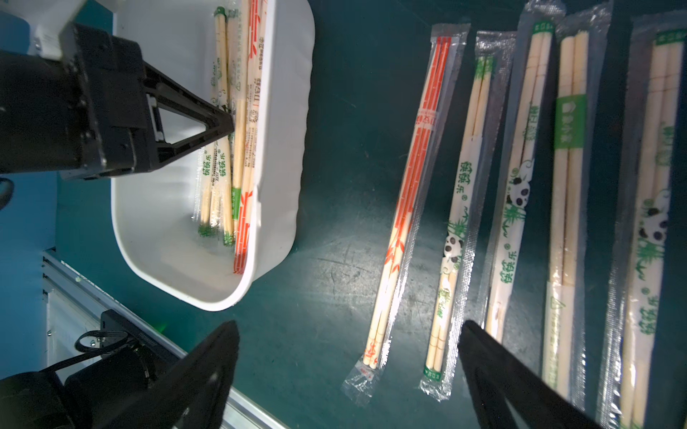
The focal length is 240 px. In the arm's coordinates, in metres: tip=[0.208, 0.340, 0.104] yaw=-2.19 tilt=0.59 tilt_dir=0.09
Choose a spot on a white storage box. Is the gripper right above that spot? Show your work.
White storage box: pixel (163, 249)
Going straight down, the gripper lands at: (393, 275)
Error right in the image ≈ -0.201 m
Error up in the image ≈ 0.009 m
Image right, in the arm's axes = (cos(yaw), sin(yaw)) = (cos(-2.19), sin(-2.19)) = (-0.580, -0.814)
Image up, in the arm's axes = (-sin(yaw), cos(yaw)) = (0.814, -0.580)
Move = error right × image right + error up × image up = -0.201 × (-0.580, -0.814) + 0.009 × (0.814, -0.580) = (0.124, 0.158) m
New position = tip + move = (0.208, 0.340) + (0.124, 0.158) = (0.332, 0.498) m
Distance to move = √(0.124² + 0.158²) = 0.201 m
Lined up (within 0.02 m)? 0.201 ≥ 0.02, so no
